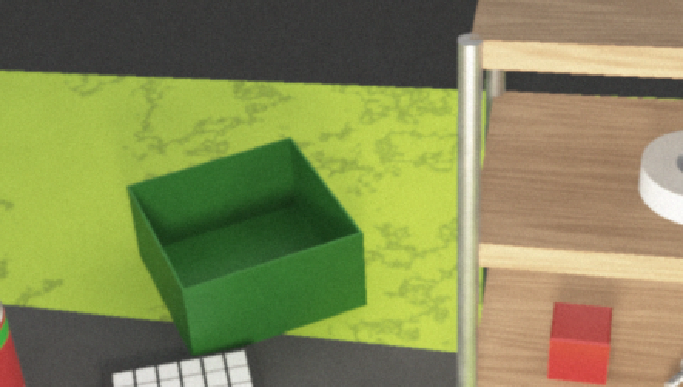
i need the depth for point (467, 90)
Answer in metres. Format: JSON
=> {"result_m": 0.70}
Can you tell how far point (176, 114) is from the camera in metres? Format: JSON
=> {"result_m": 1.42}
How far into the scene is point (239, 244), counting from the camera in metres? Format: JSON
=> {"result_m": 1.23}
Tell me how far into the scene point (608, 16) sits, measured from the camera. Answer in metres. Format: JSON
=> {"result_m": 0.70}
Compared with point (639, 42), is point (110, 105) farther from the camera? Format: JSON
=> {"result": true}
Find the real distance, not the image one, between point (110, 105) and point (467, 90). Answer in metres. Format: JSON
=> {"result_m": 0.81}
